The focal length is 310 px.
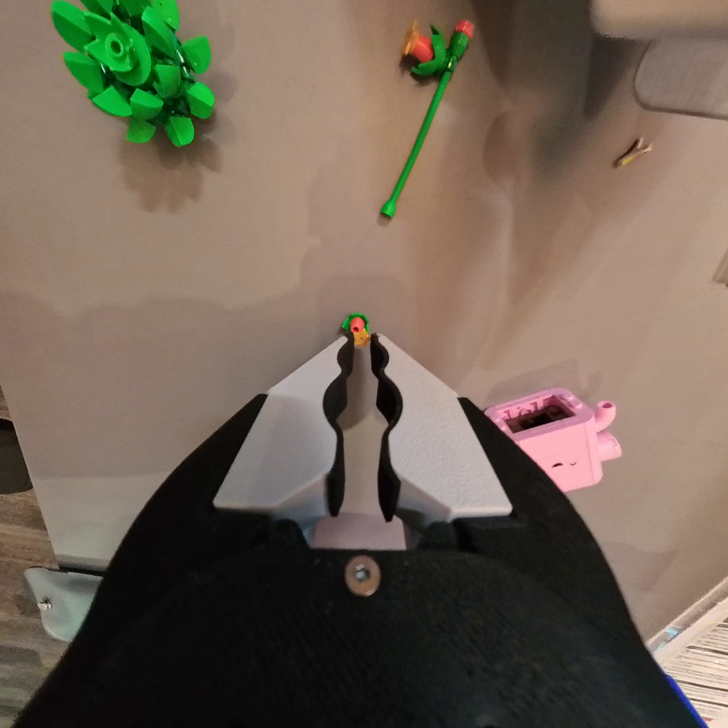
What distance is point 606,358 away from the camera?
17.4 cm

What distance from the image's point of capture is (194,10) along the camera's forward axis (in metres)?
0.12

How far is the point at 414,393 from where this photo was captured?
0.314 feet

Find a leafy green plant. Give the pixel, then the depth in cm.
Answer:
(134, 74), 10.5 cm

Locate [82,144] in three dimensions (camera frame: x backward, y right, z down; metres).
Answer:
(-0.141, -0.130, -0.102)

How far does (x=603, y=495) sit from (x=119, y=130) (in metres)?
0.35

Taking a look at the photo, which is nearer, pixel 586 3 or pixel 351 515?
pixel 586 3

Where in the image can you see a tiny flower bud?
(356,330)

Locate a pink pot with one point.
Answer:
[551,437]

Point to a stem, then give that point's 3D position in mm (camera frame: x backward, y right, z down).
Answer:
(434, 105), at (-128, 29, -108)

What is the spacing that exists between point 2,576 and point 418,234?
2251mm

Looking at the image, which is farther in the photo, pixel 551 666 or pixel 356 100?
pixel 356 100

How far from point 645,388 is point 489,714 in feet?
0.69

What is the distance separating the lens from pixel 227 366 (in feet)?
0.61

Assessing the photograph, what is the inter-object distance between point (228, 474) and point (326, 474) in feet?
0.07

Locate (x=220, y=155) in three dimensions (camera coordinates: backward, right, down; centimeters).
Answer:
(-14.2, -6.7, -9.7)

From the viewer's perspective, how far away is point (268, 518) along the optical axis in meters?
0.06

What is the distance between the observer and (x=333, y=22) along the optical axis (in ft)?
0.40

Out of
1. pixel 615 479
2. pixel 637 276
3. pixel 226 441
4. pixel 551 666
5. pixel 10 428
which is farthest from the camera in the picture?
pixel 10 428

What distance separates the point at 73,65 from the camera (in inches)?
3.88

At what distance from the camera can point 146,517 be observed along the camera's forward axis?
0.203ft
